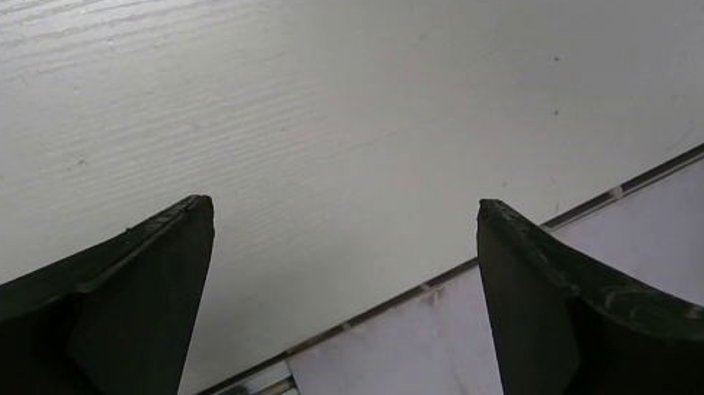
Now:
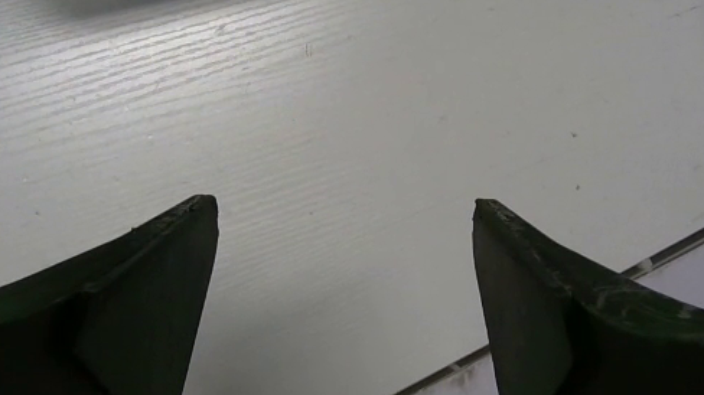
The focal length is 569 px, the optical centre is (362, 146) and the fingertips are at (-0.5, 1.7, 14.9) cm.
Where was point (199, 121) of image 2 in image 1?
[165, 28]
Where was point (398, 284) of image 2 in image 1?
[372, 204]
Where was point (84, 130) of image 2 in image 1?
[36, 32]
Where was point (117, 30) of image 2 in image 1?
out of view
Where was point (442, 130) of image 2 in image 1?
[422, 49]
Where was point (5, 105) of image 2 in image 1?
out of view
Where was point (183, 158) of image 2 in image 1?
[148, 67]
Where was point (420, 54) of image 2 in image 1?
out of view
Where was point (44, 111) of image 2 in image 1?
out of view
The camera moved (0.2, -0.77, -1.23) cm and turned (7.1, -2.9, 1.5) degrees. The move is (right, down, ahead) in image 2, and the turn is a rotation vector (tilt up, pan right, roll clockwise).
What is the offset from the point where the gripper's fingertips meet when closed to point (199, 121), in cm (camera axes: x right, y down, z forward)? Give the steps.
In image 1: (165, 28)
Lens distortion: small, but the shift is too small to rely on once the turn is undone
Depth by eye ~ 29.6 cm
Right of the camera = (x - centre x) * depth / focal length = (199 - 362) * 29.6 / 569 = -8.5 cm
Down from the camera = (y - centre y) * depth / focal length = (121 - 146) * 29.6 / 569 = -1.3 cm
From the fingertips = (right, down, depth) - fingertips = (-8.5, -1.3, 29.6) - (-0.5, 1.7, 14.9) = (-8.0, -3.0, 14.7) cm
Is that point where the fingertips would close? no
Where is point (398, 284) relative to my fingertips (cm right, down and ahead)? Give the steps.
In image 1: (372, 204)
Lens distortion: small
Without the rotation = (372, 204) rotated by (-7.1, 2.9, -1.5) degrees = (404, 276)
Parallax in y = 276 - 284 = -8 px, too small to triangulate
Depth by eye ~ 33.0 cm
Right of the camera = (x - centre x) * depth / focal length = (398 - 362) * 33.0 / 569 = 2.1 cm
Down from the camera = (y - centre y) * depth / focal length = (284 - 146) * 33.0 / 569 = 8.0 cm
From the fingertips = (right, down, depth) - fingertips = (2.1, 8.0, 33.0) - (-0.5, 1.7, 14.9) = (2.6, 6.3, 18.1) cm
Is that point where the fingertips would close? no
